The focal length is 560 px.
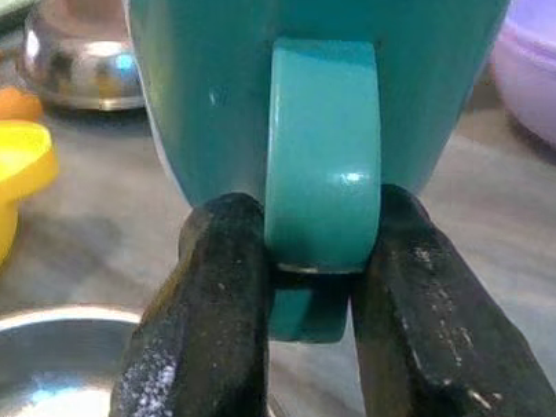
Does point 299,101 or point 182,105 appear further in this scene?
point 182,105

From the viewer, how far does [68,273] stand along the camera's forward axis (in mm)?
249

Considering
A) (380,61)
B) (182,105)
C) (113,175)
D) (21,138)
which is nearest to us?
(380,61)

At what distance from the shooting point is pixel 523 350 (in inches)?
2.51

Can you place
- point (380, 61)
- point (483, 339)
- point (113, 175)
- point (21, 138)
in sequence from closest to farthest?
point (483, 339) < point (380, 61) < point (21, 138) < point (113, 175)

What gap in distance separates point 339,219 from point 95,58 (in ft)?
1.009

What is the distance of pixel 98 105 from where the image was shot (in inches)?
13.61

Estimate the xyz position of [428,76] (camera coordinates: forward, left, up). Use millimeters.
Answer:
(94, -25, 22)

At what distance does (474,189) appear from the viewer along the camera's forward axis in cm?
28.9

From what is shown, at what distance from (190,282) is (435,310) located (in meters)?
0.029

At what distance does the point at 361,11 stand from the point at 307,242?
3.4 centimetres

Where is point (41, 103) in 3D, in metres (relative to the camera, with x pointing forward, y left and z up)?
(0.383, 0.166, 0.074)

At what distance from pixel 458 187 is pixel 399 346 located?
0.793 feet

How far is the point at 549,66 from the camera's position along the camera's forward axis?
10.12 inches

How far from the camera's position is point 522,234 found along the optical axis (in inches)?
10.23

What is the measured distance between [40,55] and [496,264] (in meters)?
0.304

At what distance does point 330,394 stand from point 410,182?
0.330 feet

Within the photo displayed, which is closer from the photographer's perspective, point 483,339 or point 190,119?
point 483,339

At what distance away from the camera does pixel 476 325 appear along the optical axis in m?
0.064

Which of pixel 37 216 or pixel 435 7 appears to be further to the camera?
pixel 37 216

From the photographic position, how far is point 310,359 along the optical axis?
0.681ft

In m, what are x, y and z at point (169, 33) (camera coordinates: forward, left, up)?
(0.095, 0.019, 0.030)

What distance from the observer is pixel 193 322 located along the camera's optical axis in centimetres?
6.3
